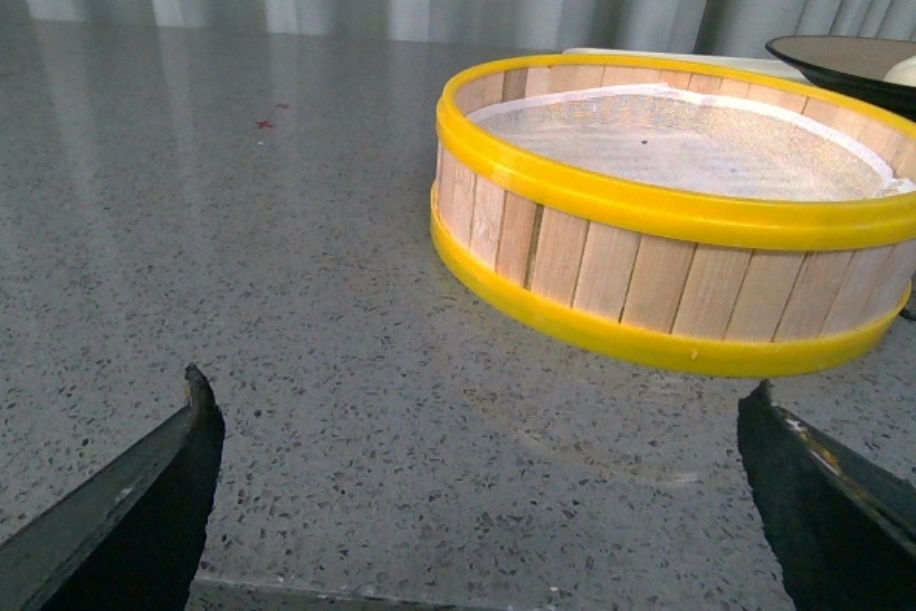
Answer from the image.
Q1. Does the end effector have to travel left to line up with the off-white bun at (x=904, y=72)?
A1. no

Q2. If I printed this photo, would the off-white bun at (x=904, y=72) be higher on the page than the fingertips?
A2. yes

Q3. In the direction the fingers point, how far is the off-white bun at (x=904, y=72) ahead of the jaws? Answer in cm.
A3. about 32.3 centimeters

